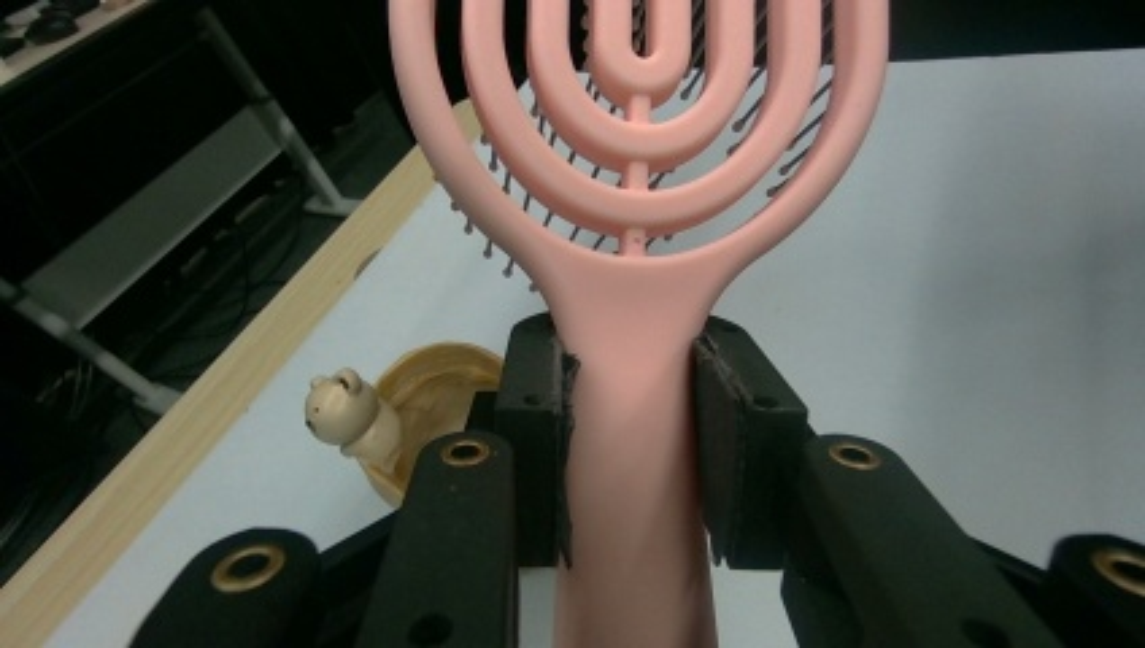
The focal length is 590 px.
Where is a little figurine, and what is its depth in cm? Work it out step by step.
Pixel: (352, 419)
Opposite edges: (310, 389), (400, 443)
Apparent size = √((400 − 310)² + (443 − 389)²) = 105 px
Real size ≈ 3.9 cm
Distance = focal length × real size ÷ apparent size = 590 × 3.9 ÷ 105 = 21.9 cm
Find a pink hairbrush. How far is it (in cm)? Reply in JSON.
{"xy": [630, 301], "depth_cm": 8.1}
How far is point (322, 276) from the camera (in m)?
0.48
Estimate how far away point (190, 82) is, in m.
1.49
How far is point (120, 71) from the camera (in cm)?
136.4
